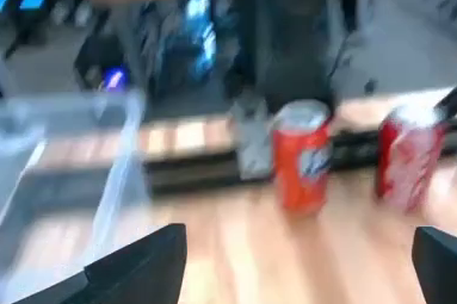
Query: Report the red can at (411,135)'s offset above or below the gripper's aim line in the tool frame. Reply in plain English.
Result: Shift 42 mm down.
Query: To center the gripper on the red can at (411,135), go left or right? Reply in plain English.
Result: For the red can at (411,135), it's right.
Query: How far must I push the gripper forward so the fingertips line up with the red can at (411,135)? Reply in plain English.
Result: Approx. 296 mm.
